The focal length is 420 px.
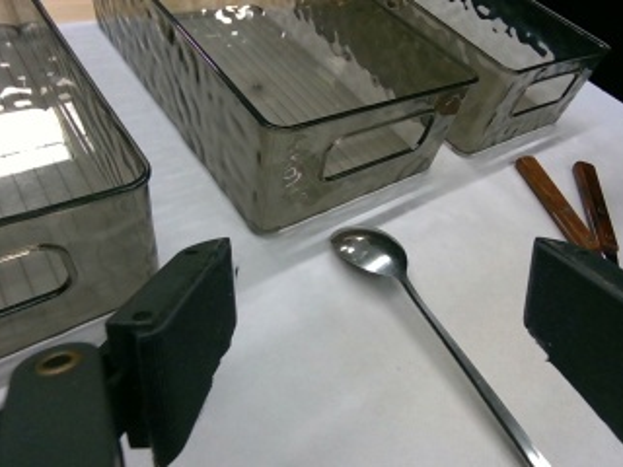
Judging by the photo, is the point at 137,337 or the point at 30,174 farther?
the point at 30,174

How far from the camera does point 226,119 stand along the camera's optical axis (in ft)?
0.703

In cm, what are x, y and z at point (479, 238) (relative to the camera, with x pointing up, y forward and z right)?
(-0.3, 27.2, 11.2)

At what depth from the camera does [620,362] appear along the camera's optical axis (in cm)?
6.9

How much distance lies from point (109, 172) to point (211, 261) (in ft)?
0.499

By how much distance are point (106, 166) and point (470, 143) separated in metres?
0.250

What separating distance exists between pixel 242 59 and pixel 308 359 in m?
0.262

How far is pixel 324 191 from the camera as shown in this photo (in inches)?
9.54

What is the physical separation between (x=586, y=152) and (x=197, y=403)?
0.413 meters

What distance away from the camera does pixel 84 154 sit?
0.832 feet

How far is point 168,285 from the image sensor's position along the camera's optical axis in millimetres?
78

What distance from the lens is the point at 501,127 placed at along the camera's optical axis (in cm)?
32.3

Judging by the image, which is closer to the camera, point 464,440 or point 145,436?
point 145,436

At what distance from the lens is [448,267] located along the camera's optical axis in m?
0.251

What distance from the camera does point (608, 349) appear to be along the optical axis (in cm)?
7.1

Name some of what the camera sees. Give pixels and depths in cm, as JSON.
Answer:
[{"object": "spoon", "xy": [394, 271], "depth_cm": 23.5}]

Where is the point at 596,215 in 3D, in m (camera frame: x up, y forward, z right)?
(0.014, 0.296, 0.213)

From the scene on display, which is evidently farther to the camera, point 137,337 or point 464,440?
point 464,440
